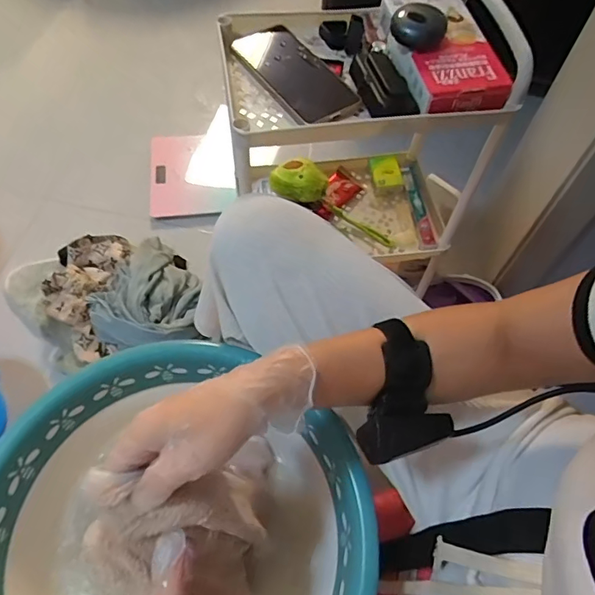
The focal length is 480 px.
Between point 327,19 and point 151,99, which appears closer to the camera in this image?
point 327,19

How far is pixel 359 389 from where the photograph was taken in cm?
35.7

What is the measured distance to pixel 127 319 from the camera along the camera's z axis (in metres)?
0.822

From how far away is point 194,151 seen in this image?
1210 millimetres

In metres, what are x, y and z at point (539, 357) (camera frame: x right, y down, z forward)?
(0.171, 0.042, 0.342)

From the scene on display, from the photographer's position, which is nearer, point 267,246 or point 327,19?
point 267,246

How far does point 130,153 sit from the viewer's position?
1.376 metres

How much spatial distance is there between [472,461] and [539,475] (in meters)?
0.062

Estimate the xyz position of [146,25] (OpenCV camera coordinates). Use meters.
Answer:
(-0.452, -0.814, 1.451)

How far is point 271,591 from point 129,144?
1.233 meters

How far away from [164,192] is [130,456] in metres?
0.926

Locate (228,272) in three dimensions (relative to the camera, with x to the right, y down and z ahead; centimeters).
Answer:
(-6.8, -2.5, 48.3)

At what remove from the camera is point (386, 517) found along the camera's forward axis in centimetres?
52.4

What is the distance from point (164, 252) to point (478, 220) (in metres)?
0.870

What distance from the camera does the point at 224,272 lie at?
0.487 m

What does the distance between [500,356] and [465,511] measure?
16.8cm

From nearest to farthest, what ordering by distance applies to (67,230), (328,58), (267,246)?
(267,246) < (328,58) < (67,230)

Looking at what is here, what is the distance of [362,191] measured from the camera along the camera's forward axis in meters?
0.807

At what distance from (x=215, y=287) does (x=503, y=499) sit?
0.332m

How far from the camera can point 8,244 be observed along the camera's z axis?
1148 mm

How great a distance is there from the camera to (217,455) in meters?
0.301

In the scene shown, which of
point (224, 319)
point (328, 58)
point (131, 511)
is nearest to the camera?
point (131, 511)
